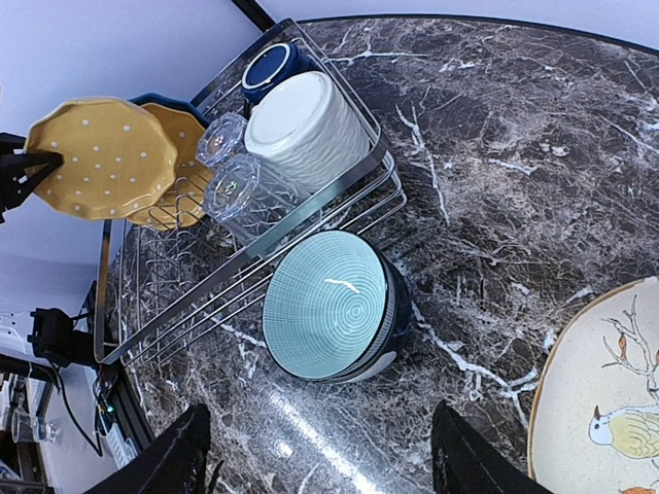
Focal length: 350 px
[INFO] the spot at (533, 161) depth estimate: 10.6 in
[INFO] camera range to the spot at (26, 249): 22.3 in
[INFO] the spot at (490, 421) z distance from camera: 8.6 in
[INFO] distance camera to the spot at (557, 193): 9.7 in
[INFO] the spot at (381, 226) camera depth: 13.2 in
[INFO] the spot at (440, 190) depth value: 12.3 in
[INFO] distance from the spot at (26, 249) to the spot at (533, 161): 34.1 in
